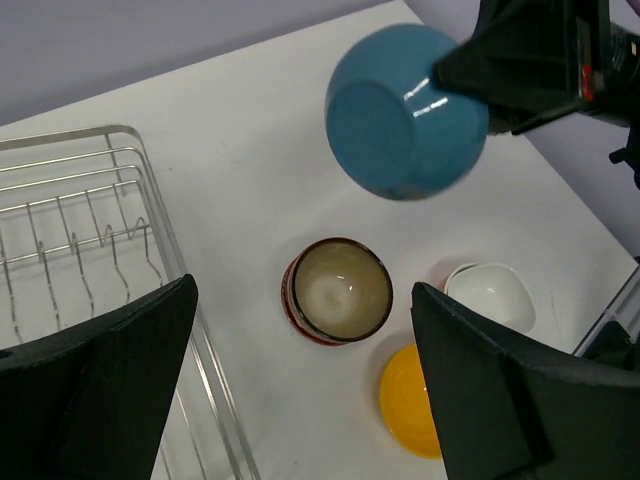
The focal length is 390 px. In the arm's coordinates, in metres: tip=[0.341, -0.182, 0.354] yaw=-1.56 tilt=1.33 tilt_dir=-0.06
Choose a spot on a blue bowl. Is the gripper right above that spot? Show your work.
Blue bowl: pixel (405, 137)
Where the gripper would land: (233, 378)
Gap right in the image ≈ 0.058 m
Gap up in the image ≈ 0.097 m
Image right, in the arm's axes = (cos(yaw), sin(yaw)) = (cos(-1.56), sin(-1.56)) = (0.011, -1.000)
Image up, in the arm's axes = (-sin(yaw), cos(yaw)) = (1.000, 0.011)
Move = gap right · image right + gap up · image up = 0.058 · (0.011, -1.000) + 0.097 · (1.000, 0.011) = (0.098, -0.057) m
Goal = tip + move = (0.341, -0.182) + (0.098, -0.057) = (0.439, -0.239) m
Distance to move = √(0.098² + (-0.057)²) = 0.113 m
Lined up (within 0.02 m)? 0.113 ≥ 0.02, so no
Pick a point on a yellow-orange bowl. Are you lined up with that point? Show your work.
Yellow-orange bowl: pixel (405, 407)
Where the gripper would land: (233, 378)
Gap right in the image ≈ 0.205 m
Gap up in the image ≈ -0.026 m
Image right, in the arm's axes = (cos(yaw), sin(yaw)) = (cos(-1.56), sin(-1.56)) = (0.011, -1.000)
Image up, in the arm's axes = (-sin(yaw), cos(yaw)) = (1.000, 0.011)
Move = gap right · image right + gap up · image up = 0.205 · (0.011, -1.000) + (-0.026) · (1.000, 0.011) = (-0.024, -0.205) m
Goal = tip + move = (0.341, -0.182) + (-0.024, -0.205) = (0.317, -0.387) m
Distance to move = √((-0.024)² + (-0.205)²) = 0.206 m
Lined up (within 0.02 m)? 0.206 ≥ 0.02, so no
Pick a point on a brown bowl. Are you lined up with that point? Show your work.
Brown bowl: pixel (336, 284)
Where the gripper would land: (233, 378)
Gap right in the image ≈ 0.104 m
Gap up in the image ≈ 0.105 m
Image right, in the arm's axes = (cos(yaw), sin(yaw)) = (cos(-1.56), sin(-1.56)) = (0.011, -1.000)
Image up, in the arm's axes = (-sin(yaw), cos(yaw)) = (1.000, 0.011)
Move = gap right · image right + gap up · image up = 0.104 · (0.011, -1.000) + 0.105 · (1.000, 0.011) = (0.106, -0.103) m
Goal = tip + move = (0.341, -0.182) + (0.106, -0.103) = (0.447, -0.285) m
Distance to move = √(0.106² + (-0.103)²) = 0.148 m
Lined up (within 0.02 m)? 0.148 ≥ 0.02, so no
